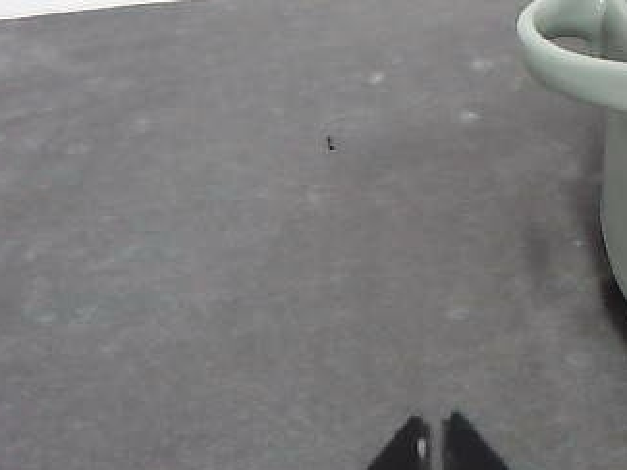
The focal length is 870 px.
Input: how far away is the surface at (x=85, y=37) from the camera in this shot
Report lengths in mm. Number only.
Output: 693
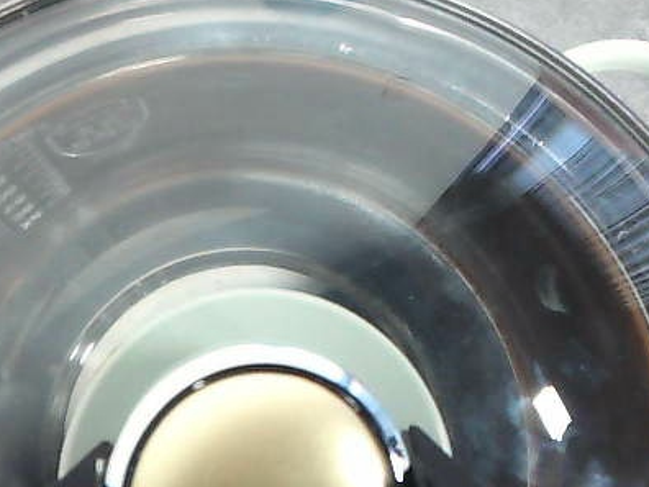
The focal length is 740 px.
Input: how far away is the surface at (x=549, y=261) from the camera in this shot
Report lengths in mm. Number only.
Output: 205
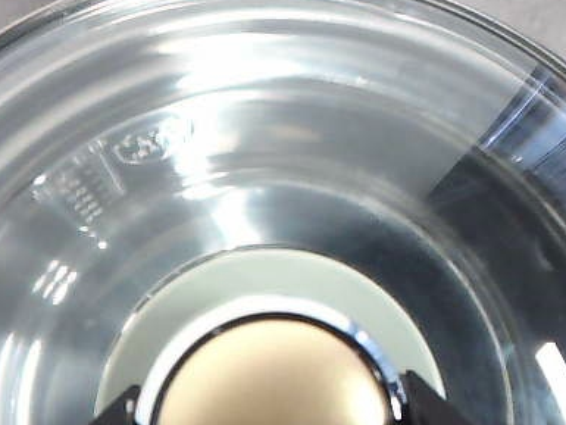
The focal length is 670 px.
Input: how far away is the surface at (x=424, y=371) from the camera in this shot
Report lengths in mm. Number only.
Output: 135
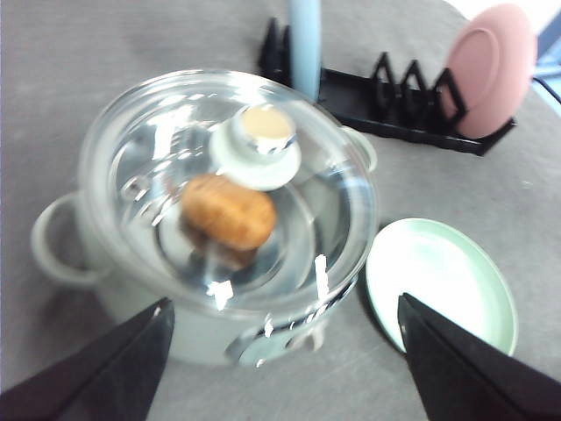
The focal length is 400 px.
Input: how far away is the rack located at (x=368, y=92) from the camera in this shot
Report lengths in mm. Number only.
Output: 686
